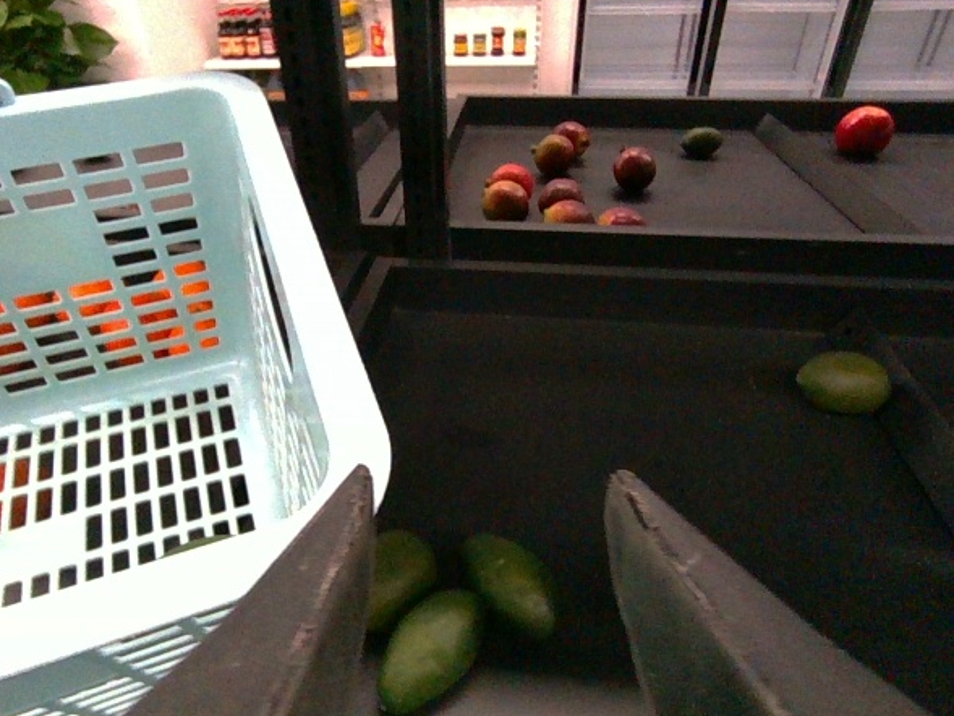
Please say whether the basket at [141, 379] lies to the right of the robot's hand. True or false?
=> false
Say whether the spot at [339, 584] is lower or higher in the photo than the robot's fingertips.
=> lower
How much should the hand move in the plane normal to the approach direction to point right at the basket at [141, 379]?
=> 20.3 centimeters left, then 16.2 centimeters down
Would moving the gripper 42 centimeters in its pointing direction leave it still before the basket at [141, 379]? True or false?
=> false
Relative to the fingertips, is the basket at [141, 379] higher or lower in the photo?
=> higher
